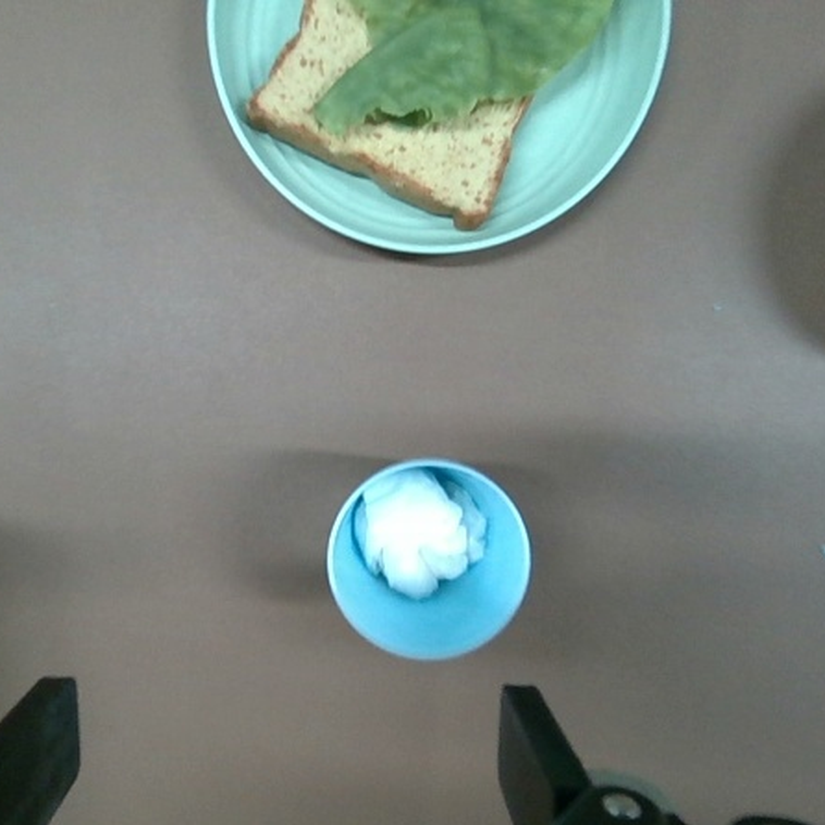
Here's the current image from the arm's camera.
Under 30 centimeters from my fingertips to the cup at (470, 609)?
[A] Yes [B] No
[A] Yes
